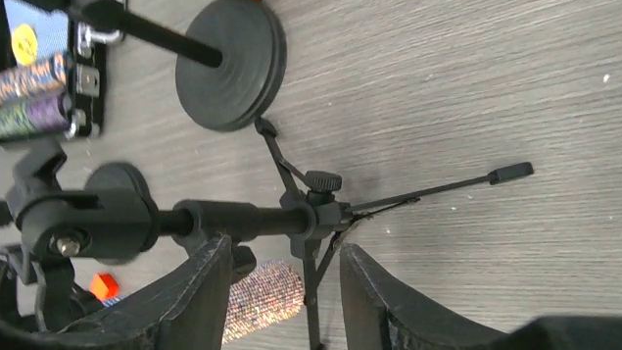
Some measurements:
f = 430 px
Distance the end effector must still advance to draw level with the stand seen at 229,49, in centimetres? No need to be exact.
23
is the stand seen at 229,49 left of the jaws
Yes.
